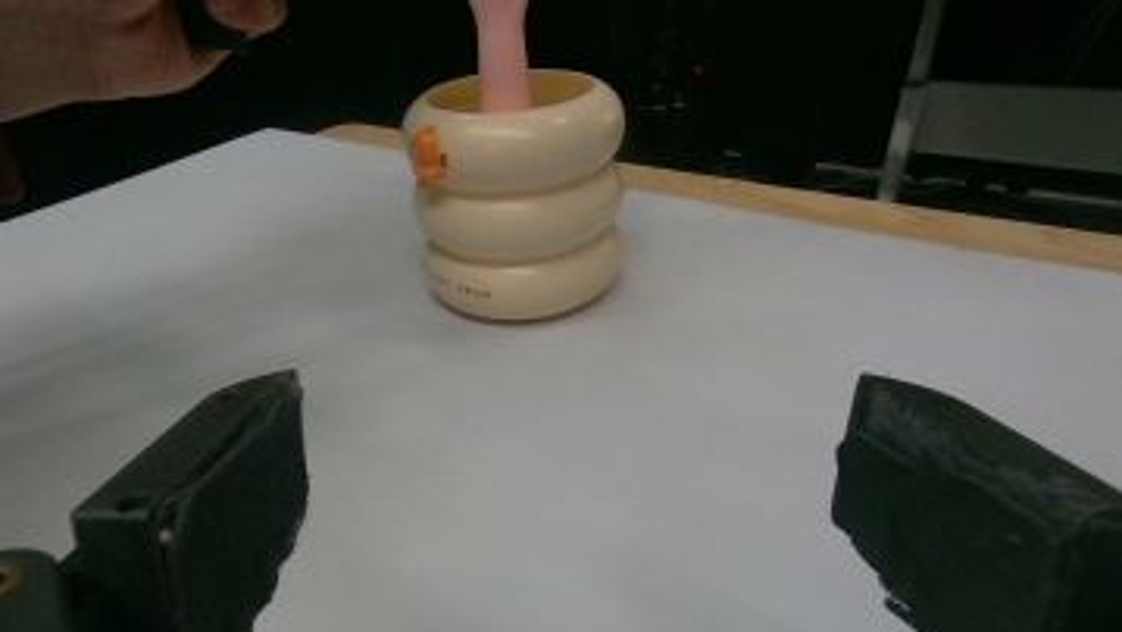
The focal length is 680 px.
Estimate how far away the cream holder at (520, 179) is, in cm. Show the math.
Real size ~ 9.0 cm
Opposite edges: (514, 114), (514, 317)
Size in pixels = 317 - 114 = 203 px
Depth = focal length * real size / size in pixels = 680 * 9.0 / 203 = 30.1 cm
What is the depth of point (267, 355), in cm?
33.0
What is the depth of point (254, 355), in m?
0.33
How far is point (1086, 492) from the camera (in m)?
0.06
